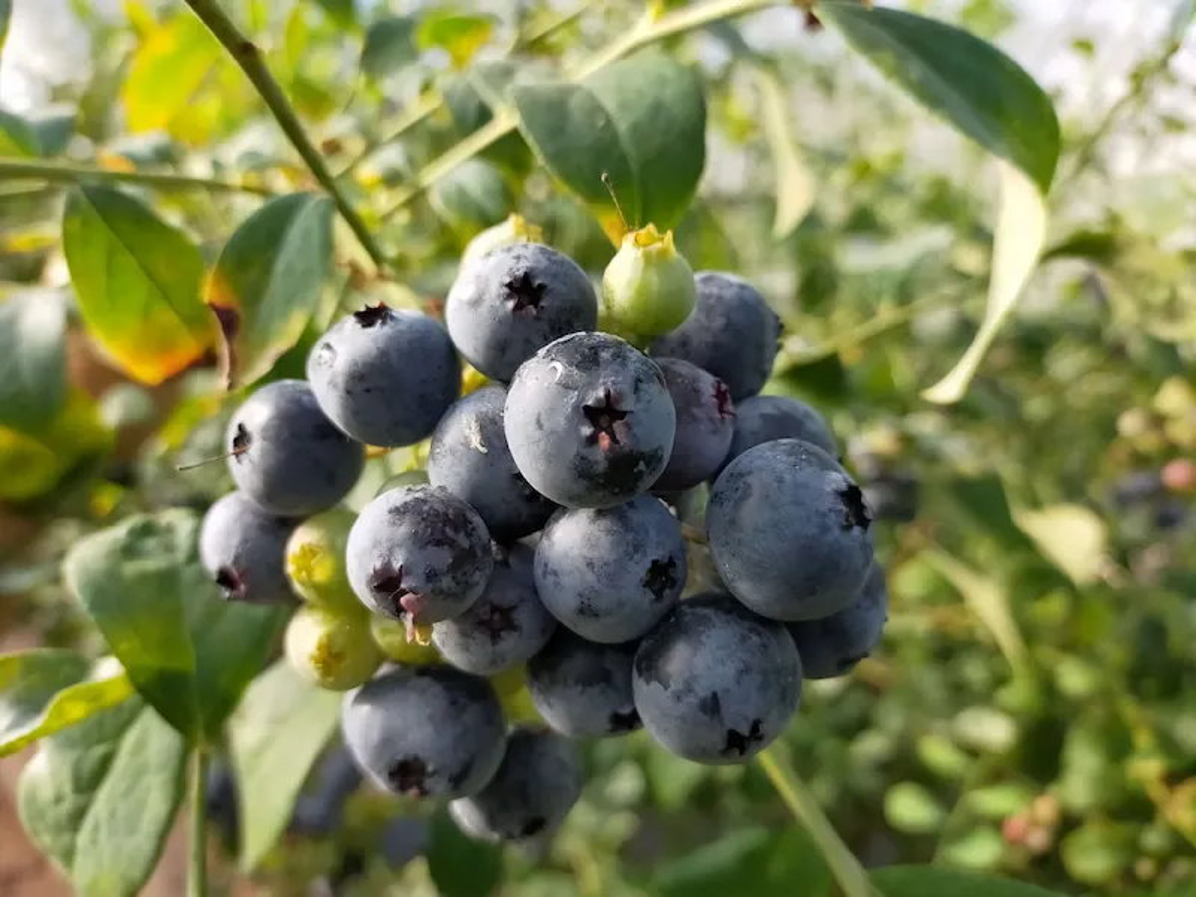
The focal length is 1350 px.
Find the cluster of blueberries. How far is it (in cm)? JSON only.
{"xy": [547, 526], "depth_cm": 12.9}
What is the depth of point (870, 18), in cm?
14.8
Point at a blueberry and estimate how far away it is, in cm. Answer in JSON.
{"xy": [790, 531], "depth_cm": 12.2}
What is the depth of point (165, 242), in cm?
16.6
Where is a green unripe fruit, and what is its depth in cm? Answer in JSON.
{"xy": [648, 286], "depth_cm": 12.8}
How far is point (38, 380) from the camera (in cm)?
17.5
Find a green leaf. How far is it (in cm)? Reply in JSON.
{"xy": [1003, 277], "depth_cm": 13.7}
